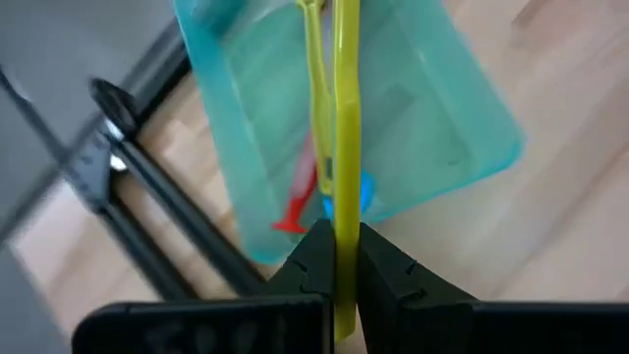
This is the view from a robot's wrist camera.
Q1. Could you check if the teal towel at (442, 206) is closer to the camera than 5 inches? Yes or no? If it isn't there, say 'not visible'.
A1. not visible

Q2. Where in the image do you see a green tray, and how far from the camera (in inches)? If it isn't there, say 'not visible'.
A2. (462, 147), 9.9 inches

